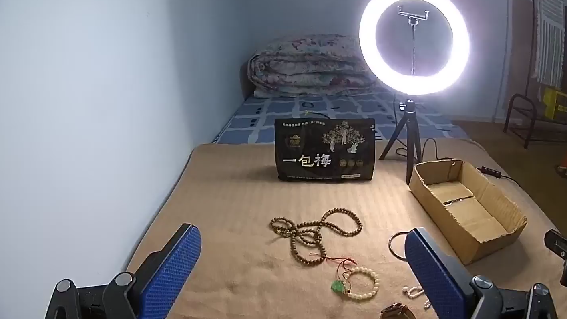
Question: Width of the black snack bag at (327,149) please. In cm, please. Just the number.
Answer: 14.8

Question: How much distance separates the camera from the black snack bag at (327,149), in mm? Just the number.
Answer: 582

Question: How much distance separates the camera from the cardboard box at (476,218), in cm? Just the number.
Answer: 43.0

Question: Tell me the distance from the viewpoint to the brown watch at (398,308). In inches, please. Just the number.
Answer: 11.1

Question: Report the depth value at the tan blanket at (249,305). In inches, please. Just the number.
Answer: 12.5

